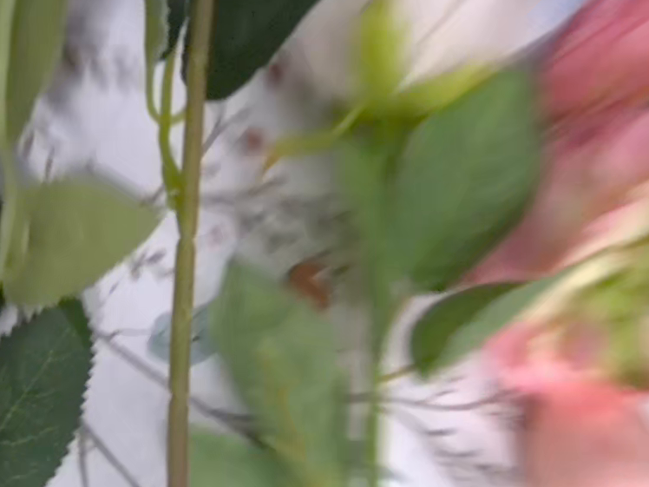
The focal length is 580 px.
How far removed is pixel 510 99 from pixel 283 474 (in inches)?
4.09

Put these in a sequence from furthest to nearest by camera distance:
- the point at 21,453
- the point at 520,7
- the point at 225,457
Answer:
the point at 520,7 → the point at 225,457 → the point at 21,453

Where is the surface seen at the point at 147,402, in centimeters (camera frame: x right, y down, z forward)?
(-4.3, 3.6, 13.5)

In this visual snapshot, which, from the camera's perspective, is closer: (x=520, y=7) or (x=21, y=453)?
(x=21, y=453)

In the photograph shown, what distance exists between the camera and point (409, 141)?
0.533ft

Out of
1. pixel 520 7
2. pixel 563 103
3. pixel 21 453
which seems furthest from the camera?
pixel 563 103

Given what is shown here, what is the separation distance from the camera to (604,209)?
0.17m

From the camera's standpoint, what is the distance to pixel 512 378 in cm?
18.2

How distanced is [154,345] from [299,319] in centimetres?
3.7

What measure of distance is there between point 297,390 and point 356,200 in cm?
4.8

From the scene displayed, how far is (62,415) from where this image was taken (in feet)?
0.40

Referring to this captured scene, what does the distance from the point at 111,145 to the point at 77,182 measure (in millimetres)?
20

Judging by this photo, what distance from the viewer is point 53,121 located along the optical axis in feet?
0.46

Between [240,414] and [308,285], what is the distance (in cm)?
4.0

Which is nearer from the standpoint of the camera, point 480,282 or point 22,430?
point 22,430

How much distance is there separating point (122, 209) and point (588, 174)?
0.12 m

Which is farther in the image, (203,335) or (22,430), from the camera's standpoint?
(203,335)

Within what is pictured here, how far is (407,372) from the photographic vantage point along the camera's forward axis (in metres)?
0.16

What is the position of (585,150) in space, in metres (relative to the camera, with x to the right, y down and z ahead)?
(0.061, -0.019, 0.174)

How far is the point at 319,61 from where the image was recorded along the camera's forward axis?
15.9cm

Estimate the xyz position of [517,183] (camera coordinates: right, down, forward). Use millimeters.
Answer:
(45, -12, 171)

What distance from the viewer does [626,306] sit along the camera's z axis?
174 millimetres

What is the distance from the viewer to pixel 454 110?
164mm
